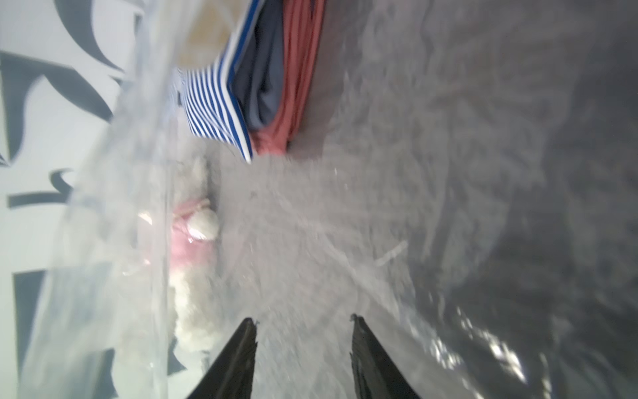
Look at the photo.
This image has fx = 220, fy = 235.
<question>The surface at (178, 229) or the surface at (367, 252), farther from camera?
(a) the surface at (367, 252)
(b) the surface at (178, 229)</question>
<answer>(b) the surface at (178, 229)</answer>
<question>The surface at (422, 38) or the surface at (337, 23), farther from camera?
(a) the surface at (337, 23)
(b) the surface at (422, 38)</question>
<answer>(a) the surface at (337, 23)</answer>
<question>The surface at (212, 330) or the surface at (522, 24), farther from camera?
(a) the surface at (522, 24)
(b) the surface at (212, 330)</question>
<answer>(b) the surface at (212, 330)</answer>
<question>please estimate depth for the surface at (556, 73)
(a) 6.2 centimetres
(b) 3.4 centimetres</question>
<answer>(a) 6.2 centimetres</answer>
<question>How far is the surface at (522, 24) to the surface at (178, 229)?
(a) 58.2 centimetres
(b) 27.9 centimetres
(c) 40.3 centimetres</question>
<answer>(c) 40.3 centimetres</answer>
